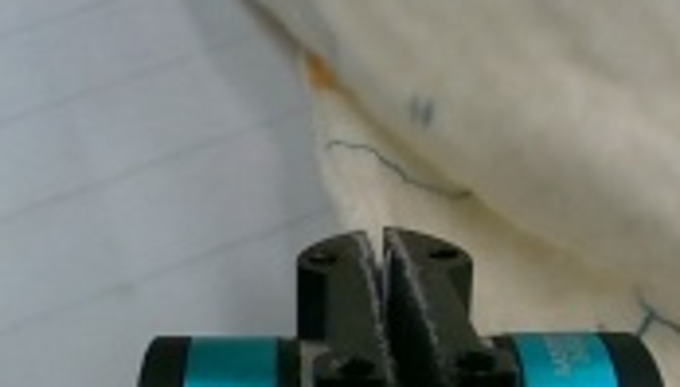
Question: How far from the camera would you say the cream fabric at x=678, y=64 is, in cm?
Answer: About 11.5 centimeters.

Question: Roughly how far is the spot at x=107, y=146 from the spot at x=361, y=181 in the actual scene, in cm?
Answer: Roughly 4.8 centimeters.

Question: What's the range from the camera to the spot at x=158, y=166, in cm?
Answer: 14.2 centimeters from the camera.

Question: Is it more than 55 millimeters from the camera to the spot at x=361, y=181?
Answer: Yes.

